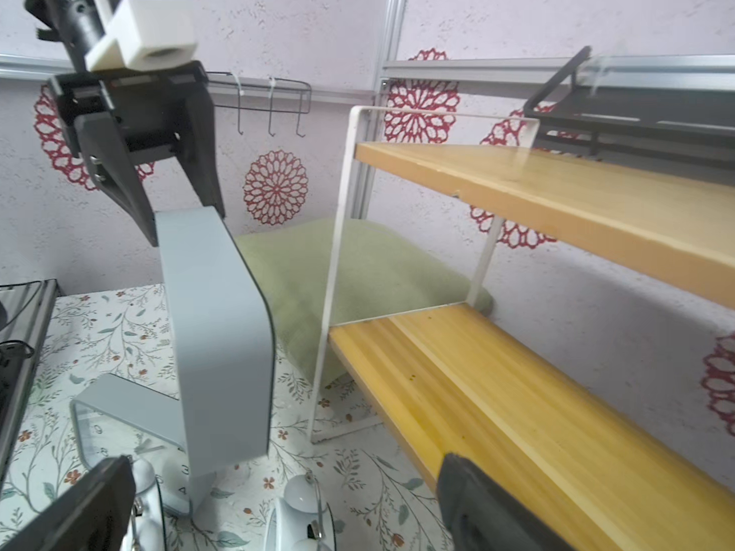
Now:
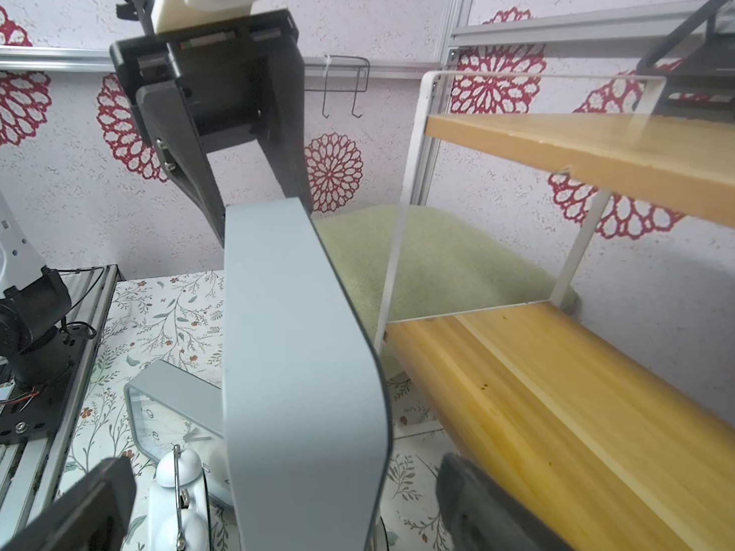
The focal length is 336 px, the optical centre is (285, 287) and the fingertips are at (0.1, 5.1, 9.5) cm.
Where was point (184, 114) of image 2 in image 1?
[117, 137]
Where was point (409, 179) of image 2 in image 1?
[343, 196]
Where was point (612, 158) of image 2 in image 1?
[486, 186]
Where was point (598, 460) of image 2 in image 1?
[500, 431]
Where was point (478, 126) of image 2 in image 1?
[394, 154]
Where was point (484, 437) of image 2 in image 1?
[412, 421]
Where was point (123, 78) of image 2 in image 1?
[61, 104]
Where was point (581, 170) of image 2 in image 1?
[466, 194]
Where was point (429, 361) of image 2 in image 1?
[366, 359]
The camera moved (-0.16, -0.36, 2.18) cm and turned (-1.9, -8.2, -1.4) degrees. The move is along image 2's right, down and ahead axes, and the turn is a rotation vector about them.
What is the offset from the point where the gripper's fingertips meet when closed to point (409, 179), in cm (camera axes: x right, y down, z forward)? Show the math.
Match in image 1: (343, 196)
Lens distortion: small
Corrected for the turn = (343, 196) rotated by (1.9, 8.2, 1.4) degrees = (397, 182)
Shift in x = 397 - 409 = -12 px
Pixels from centre = 397 - 285 = 112 px
Depth = (focal length * move right - pixels from centre * move ahead) / shift = (336 * (-0.16) - 112 * 2.18) / (-12) = (-53.76 - 244.16) / (-12) = -297.92 / (-12) = 24.8 cm
Right of the camera ~ 9.2 cm
Down from the camera ~ -7.4 cm
Offset = (right, down, depth) - fingertips = (9.2, -7.4, 24.8) - (0.1, 5.1, 9.5) = (9.1, -12.5, 15.3) cm
Between the fingers? no
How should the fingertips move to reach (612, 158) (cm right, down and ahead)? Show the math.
Match in image 1: (486, 186)
Lens distortion: small
Corrected for the turn = (486, 186) rotated by (1.9, 8.2, 1.4) degrees = (564, 168)
Shift in x = 564 - 612 = -48 px
Pixels from centre = 564 - 285 = 279 px
Depth = (focal length * move right - pixels from centre * move ahead) / shift = (336 * (-0.16) - 279 * 2.18) / (-48) = (-53.76 - 608.22) / (-48) = -661.98 / (-48) = 13.8 cm
Right of the camera ~ 13.5 cm
Down from the camera ~ -5.0 cm
Offset = (right, down, depth) - fingertips = (13.5, -5.0, 13.8) - (0.1, 5.1, 9.5) = (13.4, -10.1, 4.3) cm
Between the fingers? no
